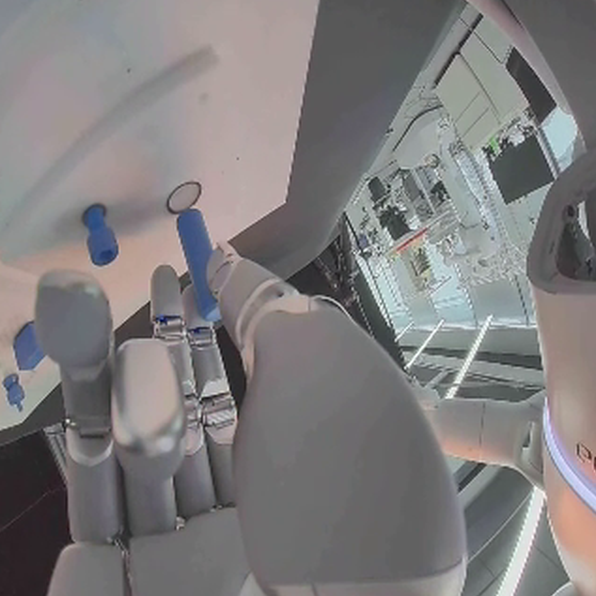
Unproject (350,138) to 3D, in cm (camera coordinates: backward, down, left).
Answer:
(-22.8, -12.2, -5.2)

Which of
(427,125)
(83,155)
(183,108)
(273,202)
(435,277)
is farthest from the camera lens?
(435,277)

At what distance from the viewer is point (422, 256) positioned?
133.62 inches

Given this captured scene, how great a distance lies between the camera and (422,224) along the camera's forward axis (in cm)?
327.0

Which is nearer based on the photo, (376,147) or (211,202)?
(211,202)

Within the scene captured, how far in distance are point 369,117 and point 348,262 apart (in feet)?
1.619

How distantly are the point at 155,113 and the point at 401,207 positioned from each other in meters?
3.643

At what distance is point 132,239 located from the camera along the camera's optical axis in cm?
13.2

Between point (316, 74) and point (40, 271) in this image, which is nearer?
point (40, 271)

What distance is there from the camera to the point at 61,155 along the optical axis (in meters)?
0.061

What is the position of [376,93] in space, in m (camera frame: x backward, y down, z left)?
(-0.182, -0.133, -0.066)

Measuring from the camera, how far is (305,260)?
61.3 centimetres

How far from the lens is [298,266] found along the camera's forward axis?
62.3cm

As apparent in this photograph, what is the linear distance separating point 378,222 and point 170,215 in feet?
11.017

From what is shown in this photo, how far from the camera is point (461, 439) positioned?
0.386 metres

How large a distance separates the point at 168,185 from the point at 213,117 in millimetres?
38

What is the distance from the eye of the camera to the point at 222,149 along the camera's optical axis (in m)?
0.134
